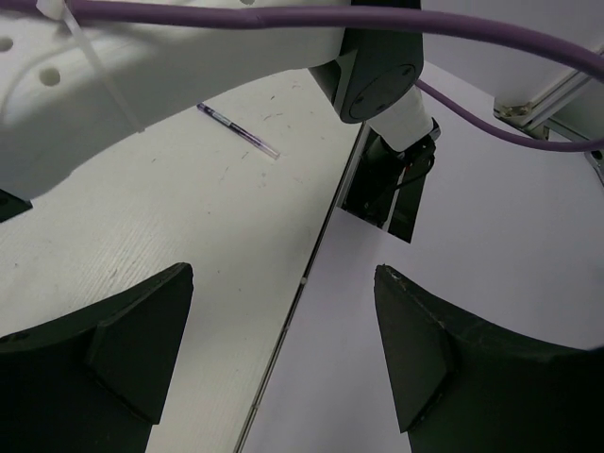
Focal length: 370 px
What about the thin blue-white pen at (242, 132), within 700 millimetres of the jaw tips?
yes
